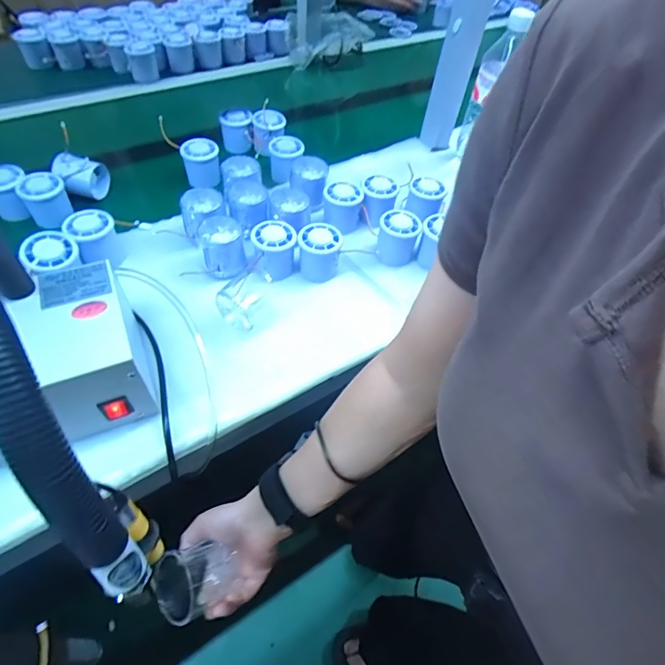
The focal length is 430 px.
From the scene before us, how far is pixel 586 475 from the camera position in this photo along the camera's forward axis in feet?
0.49

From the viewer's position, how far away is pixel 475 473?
0.616 feet

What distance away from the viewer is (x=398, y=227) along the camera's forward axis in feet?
1.86

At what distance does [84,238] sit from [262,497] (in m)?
0.36

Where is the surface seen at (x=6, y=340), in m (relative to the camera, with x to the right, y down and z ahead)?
(-0.177, 0.004, 0.231)

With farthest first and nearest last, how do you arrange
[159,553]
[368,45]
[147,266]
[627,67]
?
[368,45] → [147,266] → [159,553] → [627,67]

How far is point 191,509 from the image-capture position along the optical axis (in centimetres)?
49.6

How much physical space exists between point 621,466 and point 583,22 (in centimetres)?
15.2

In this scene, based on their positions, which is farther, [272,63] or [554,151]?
[272,63]

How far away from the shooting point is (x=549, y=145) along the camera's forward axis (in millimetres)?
159

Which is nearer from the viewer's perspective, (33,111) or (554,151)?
(554,151)

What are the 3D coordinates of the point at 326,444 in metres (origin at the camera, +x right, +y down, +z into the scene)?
(-0.005, 0.097, 0.370)

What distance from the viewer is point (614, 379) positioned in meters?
0.14

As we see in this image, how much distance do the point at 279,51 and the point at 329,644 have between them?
4.463 feet

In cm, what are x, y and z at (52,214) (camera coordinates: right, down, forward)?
(-39.7, -16.7, 60.3)

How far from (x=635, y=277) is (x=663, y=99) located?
0.06 meters

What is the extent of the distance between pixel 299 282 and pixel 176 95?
62.3cm

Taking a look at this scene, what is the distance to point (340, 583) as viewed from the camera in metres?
1.03

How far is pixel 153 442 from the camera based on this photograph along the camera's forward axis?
1.427 feet

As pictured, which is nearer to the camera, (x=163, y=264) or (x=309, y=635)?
(x=163, y=264)

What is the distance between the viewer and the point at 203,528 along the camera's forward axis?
1.322 feet

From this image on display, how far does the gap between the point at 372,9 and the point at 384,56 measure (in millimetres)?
248

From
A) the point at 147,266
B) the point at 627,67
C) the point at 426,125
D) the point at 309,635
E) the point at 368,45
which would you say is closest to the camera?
the point at 627,67
